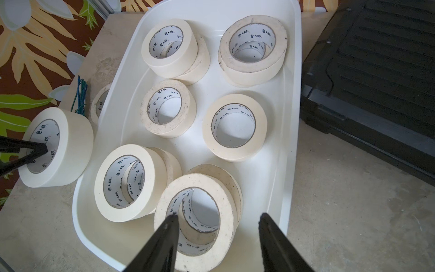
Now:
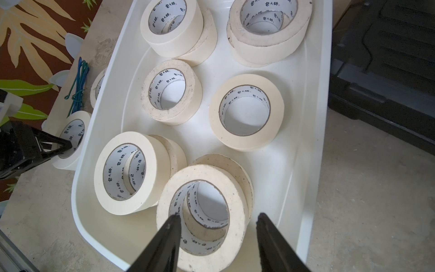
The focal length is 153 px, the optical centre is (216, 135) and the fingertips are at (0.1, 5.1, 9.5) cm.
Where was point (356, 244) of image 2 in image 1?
[332, 242]
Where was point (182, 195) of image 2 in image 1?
[178, 202]
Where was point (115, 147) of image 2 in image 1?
[115, 159]
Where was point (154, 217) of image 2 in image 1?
[151, 223]
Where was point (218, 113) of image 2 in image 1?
[211, 128]
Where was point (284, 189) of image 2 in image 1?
[268, 194]
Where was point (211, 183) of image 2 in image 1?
[204, 190]
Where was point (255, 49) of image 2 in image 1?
[242, 74]
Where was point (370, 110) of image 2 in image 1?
[336, 126]
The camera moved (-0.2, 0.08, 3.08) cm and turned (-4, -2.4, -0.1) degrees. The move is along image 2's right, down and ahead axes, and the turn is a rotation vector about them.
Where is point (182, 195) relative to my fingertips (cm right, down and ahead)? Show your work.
Match in image 1: (178, 202)
Lens distortion: small
With the camera's turn undone = (178, 202) rotated by (4, 2.4, 0.1) degrees = (186, 189)
Parallax in y = 189 − 195 = -6 px, too small to triangulate
Depth by eye ≈ 22.3 cm
Right of the camera ≈ -4.9 cm
Down from the camera ≈ 8.2 cm
Offset = (right, down, depth) − fingertips = (-4.9, 8.2, 22.3) − (0.1, 5.1, 9.5) = (-5.0, 3.1, 12.8) cm
Would the fingertips close on that exact spot? no
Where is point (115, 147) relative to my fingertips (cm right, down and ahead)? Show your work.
Match in image 1: (115, 159)
Lens distortion: small
With the camera's turn undone = (115, 159) rotated by (4, 2.4, 0.1) degrees = (125, 148)
Parallax in x = 125 − 115 = 10 px
Pixels from centre = 125 − 216 = -91 px
Depth = (focal length × move right − pixels from centre × move ahead) / parallax = (153 × (-0.2) − (-91) × 3.08) / 10 = (-30.6 − (-280.28)) / 10 = 249.68 / 10 = 25.0 cm
Right of the camera ≈ -16.6 cm
Down from the camera ≈ 1.8 cm
Offset = (right, down, depth) − fingertips = (-16.6, 1.8, 25.0) − (0.1, 5.1, 9.5) = (-16.7, -3.3, 15.5) cm
Would the fingertips close on that exact spot? no
